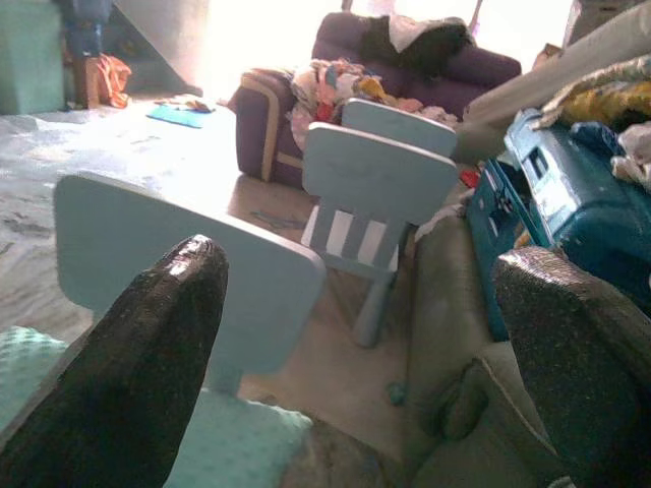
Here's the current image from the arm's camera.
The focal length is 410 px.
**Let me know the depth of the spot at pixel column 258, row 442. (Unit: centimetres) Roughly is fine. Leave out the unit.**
49

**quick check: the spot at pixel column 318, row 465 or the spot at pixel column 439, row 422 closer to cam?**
spot at pixel column 439, row 422

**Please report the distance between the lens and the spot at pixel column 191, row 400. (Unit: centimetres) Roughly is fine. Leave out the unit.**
8

